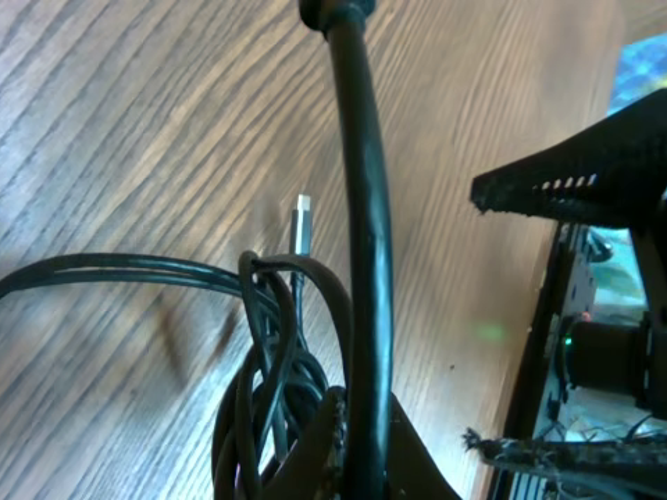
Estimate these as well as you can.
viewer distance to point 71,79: 0.181 m
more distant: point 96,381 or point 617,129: point 96,381
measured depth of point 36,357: 0.172 m
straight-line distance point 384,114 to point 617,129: 0.161 m
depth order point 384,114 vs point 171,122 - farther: point 384,114
